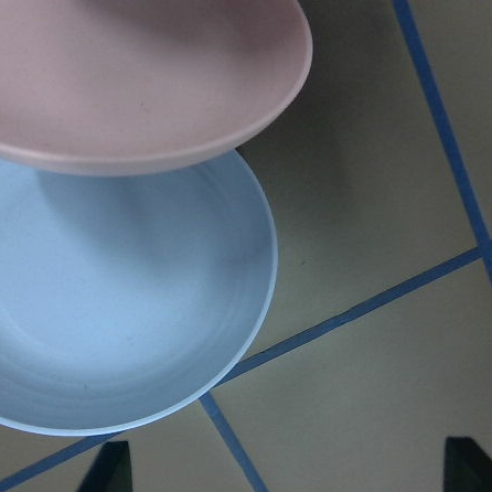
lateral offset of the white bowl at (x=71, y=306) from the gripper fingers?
Roughly 112 millimetres left.
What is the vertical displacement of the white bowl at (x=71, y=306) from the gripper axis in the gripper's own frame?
You need 20 millimetres up.
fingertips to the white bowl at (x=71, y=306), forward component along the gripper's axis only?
Roughly 134 millimetres.
